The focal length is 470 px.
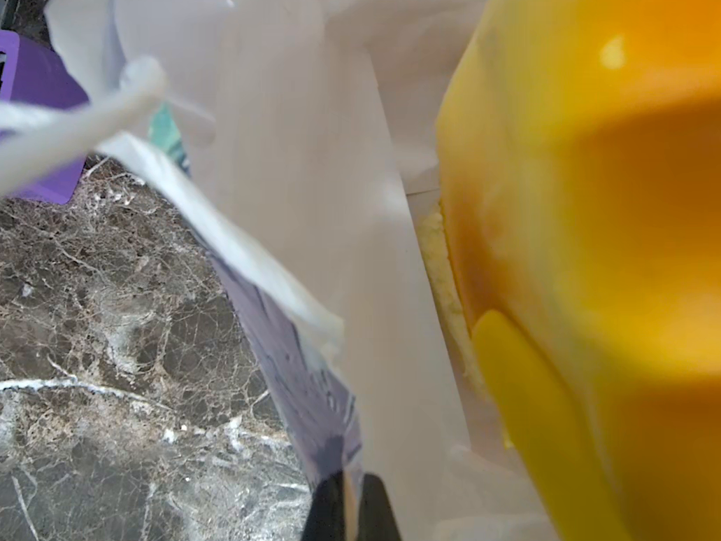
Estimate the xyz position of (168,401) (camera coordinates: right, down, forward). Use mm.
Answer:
(-127, 79, 312)

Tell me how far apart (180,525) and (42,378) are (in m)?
0.131

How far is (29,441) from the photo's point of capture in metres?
0.314

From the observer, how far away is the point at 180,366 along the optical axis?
31.4 centimetres

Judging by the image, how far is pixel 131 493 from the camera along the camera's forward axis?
31.0 cm

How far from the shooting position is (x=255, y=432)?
31.0 cm

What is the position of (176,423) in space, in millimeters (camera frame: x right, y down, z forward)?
(-121, 92, 311)

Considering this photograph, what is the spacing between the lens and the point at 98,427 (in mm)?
313

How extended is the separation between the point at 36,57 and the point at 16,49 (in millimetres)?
13

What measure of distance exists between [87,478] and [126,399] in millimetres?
53

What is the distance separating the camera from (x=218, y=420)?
31.1 cm

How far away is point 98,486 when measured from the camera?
1.018ft

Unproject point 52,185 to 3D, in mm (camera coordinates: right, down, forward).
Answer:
(-209, -54, 307)

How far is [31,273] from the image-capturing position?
1.053 feet

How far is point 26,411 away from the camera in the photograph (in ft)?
1.033

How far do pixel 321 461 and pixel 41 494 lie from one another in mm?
318

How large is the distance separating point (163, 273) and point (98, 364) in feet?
0.232
